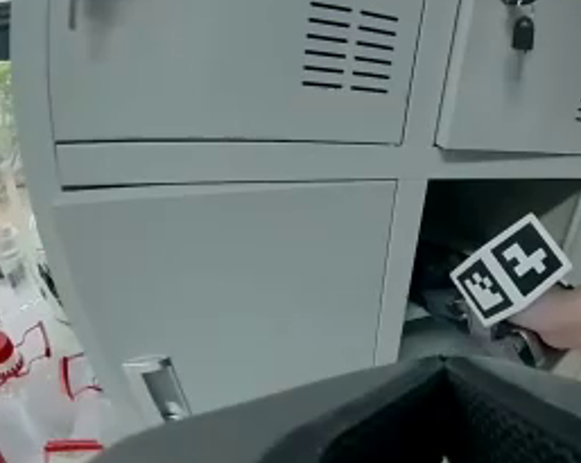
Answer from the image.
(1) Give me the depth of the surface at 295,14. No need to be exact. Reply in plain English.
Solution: Close to 0.22 m.
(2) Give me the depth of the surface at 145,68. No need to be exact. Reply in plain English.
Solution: Close to 0.23 m.
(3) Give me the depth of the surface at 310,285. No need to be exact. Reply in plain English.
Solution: Close to 0.32 m.
